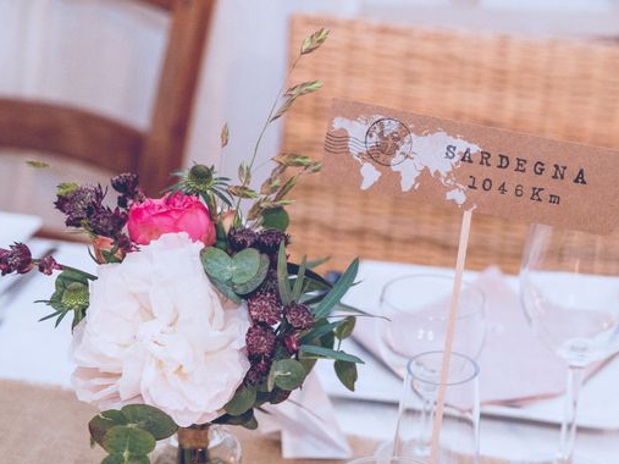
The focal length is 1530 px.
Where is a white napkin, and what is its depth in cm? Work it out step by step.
Position in the image: (502, 349)
Edge pixels: (358, 320), (590, 374)
Apparent size = sqrt((590 - 358)**2 + (374 - 320)**2) = 238 px
Physical size ~ 17.8 cm
Distance = focal length * physical size / apparent size = 1530 * 17.8 / 238 = 114.4 cm
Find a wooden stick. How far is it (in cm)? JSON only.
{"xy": [449, 344], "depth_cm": 90.3}
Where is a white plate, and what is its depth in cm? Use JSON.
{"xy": [546, 410], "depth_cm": 110.0}
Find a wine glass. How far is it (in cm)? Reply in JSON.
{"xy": [582, 335], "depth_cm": 101.2}
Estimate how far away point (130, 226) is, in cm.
85.6
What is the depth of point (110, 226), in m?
0.850
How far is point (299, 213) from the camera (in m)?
1.531
